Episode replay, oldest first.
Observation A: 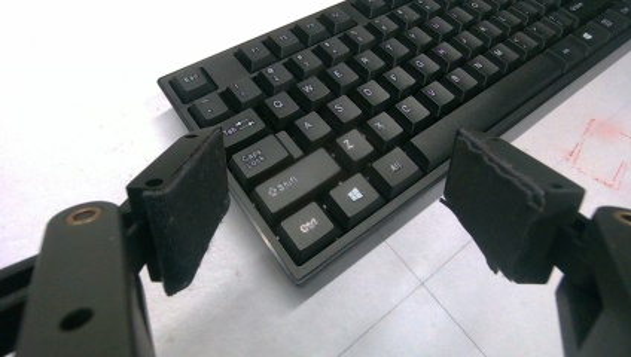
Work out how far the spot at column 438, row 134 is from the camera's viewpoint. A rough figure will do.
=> 6 inches
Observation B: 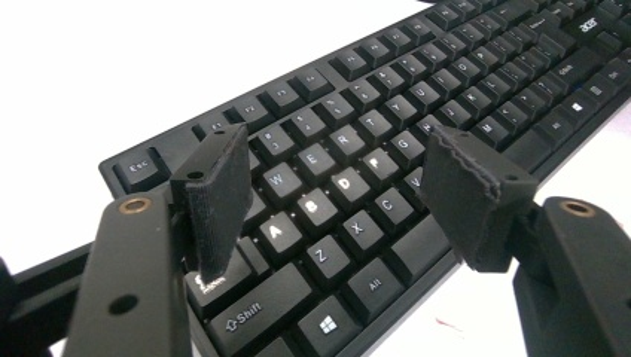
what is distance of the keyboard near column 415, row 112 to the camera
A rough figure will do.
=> 7 inches
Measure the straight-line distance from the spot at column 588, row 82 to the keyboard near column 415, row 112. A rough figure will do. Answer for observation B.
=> 5 inches
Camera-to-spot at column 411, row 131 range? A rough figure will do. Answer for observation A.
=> 6 inches
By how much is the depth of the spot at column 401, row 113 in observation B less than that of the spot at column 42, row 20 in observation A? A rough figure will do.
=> 2 inches
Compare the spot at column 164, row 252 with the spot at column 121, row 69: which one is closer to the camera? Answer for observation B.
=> The spot at column 164, row 252
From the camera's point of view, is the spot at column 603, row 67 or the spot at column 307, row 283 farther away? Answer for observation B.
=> The spot at column 603, row 67
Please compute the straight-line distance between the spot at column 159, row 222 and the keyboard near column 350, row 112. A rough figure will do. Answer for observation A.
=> 4 inches
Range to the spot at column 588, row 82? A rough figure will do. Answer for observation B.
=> 8 inches
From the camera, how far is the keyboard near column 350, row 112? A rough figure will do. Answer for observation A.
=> 6 inches
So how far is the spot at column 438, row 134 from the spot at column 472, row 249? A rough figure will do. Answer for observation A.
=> 2 inches
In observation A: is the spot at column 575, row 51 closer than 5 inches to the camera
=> No
